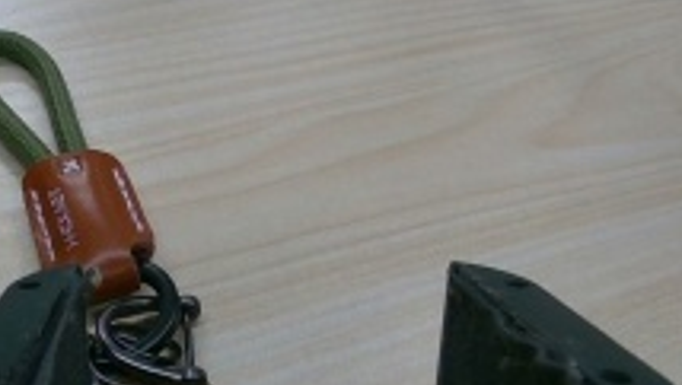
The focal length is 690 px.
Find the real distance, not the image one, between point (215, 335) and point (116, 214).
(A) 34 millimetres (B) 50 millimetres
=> A
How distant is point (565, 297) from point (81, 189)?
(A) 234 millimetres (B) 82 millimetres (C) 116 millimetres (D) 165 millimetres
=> C
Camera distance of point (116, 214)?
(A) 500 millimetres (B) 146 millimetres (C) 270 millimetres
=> B
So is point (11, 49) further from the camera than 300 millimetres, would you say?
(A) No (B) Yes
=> A
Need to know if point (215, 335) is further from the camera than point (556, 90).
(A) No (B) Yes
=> A
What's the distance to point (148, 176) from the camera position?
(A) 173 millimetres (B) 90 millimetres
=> A
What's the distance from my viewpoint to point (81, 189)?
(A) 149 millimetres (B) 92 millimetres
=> A
